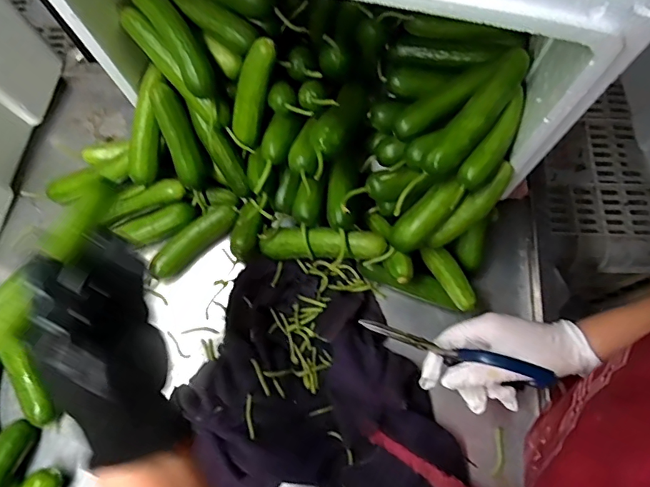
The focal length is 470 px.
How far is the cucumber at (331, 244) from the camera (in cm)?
50.3
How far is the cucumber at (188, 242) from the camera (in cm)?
54.3
